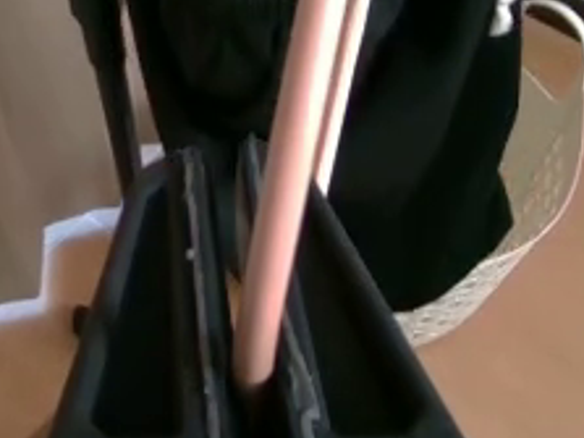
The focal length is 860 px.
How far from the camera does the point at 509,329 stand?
138.6cm

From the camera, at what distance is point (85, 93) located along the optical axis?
3.363 ft

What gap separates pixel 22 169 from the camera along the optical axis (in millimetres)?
1011

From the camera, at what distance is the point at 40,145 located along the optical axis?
39.81 inches

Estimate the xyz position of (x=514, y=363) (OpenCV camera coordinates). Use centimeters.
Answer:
(32.9, 21.8, 135.6)

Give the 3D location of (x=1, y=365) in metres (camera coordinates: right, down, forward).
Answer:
(-0.399, 0.202, 1.125)

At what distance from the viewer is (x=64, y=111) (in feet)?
3.31

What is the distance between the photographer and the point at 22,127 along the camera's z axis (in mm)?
961

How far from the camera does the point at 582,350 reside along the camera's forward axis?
137.6 cm

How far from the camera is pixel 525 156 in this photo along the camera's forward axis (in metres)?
1.16

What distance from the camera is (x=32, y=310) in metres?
1.18
